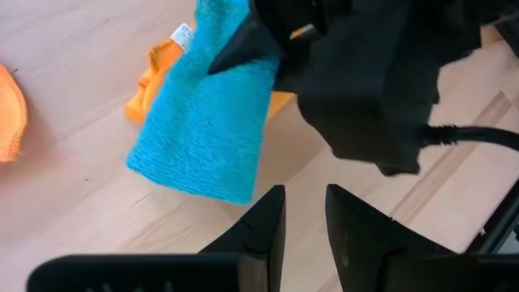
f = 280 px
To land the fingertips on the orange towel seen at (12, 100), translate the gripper 0.208 metres left, 0.021 metres up and 0.109 metres forward.
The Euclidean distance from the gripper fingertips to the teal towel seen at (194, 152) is 0.081 metres.
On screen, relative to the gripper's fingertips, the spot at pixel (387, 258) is lower.
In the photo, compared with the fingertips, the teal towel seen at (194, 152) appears higher.
